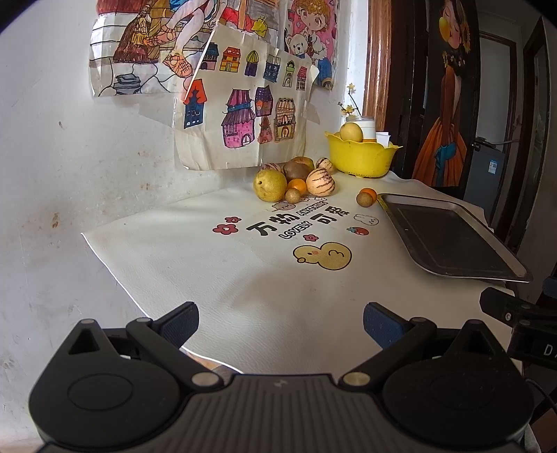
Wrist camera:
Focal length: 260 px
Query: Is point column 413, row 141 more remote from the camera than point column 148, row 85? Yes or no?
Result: Yes.
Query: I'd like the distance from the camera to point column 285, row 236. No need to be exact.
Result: 32 cm.
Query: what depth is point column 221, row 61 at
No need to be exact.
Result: 35 cm.
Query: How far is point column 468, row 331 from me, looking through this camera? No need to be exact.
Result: 7 cm.
